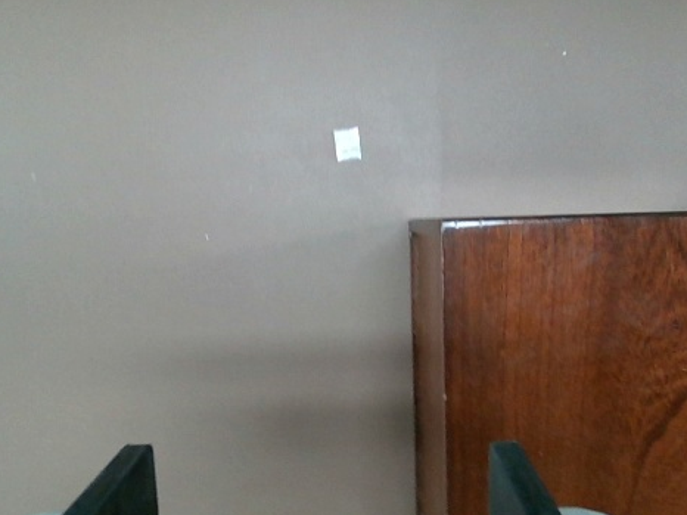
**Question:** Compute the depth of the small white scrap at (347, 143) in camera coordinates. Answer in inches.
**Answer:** 22.3in

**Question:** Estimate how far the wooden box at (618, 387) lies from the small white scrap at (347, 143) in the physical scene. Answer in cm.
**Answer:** 32.9cm

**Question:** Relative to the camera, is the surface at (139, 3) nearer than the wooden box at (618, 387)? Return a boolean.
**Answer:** False

